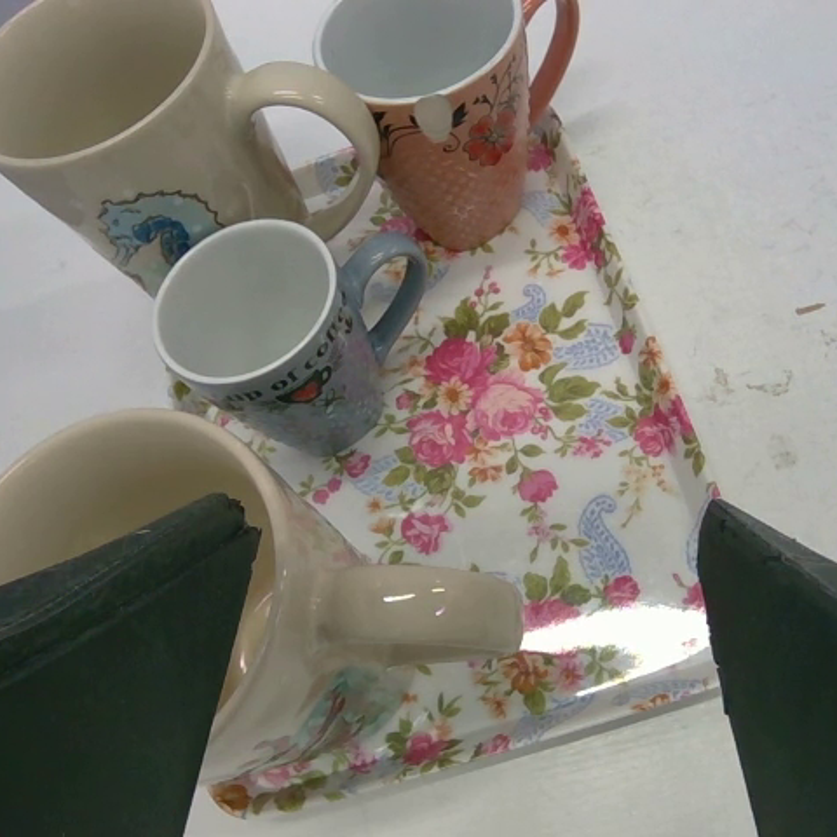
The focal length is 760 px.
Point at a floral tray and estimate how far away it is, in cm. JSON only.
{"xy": [525, 475], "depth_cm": 31.4}
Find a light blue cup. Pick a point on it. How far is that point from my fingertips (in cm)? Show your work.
Where the fingertips would meet: at (466, 513), depth: about 14.9 cm
Light blue cup: at (248, 340), depth: about 29.5 cm
Forward = object depth - fingertip depth = 29.5 - 14.9 = 14.6 cm
Right of the fingertips: about -9.1 cm
Down from the fingertips: about -5.1 cm
Total distance = sqrt(forward^2 + right^2 + down^2) = sqrt(14.6^2 + (-9.1)^2 + (-5.1)^2) = 17.9 cm
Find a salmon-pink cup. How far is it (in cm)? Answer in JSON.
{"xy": [428, 56], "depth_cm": 31.9}
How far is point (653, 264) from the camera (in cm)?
34.8
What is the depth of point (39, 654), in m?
0.082
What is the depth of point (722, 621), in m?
0.131
